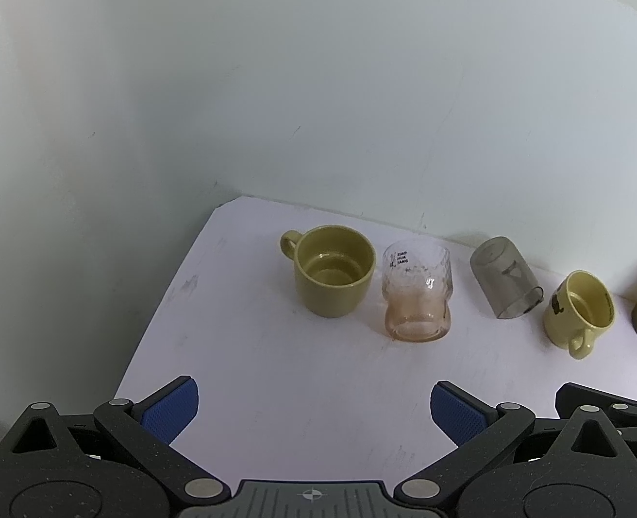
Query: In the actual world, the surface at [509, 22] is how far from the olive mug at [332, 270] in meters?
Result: 0.345 m.
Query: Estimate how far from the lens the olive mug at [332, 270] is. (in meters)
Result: 0.438 m.
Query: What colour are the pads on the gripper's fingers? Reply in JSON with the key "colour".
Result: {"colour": "blue"}
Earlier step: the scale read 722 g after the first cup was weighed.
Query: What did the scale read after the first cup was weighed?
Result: 722 g
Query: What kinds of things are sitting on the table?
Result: mugs and glasses
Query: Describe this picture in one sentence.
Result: A robot gripper with two fingers faces a white surface near a pale wall, where some mugs and clear glasses stand in a loose row.
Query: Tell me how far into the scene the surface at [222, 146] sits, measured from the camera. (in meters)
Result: 0.466 m.
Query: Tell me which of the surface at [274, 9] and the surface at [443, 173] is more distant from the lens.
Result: The surface at [443, 173].
